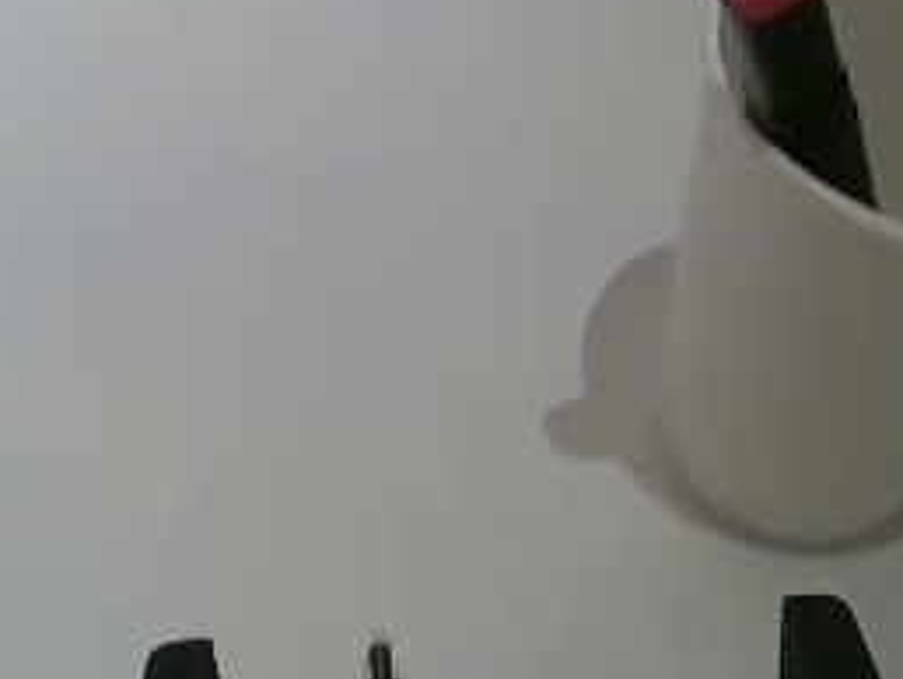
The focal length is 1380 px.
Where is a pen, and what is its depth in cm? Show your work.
Pixel: (775, 36)
Edges: (737, 86), (838, 58)
Size in the image = √((838 − 737)² + (86 − 58)²) = 105 px
Actual size ≈ 1.6 cm
Distance from the camera = focal length × actual size / size in the image = 1380 × 1.6 / 105 = 21.0 cm
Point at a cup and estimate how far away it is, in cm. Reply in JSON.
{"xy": [845, 337], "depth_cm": 23.1}
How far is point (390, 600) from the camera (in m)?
0.28
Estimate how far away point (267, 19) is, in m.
0.39
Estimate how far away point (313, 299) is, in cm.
32.9
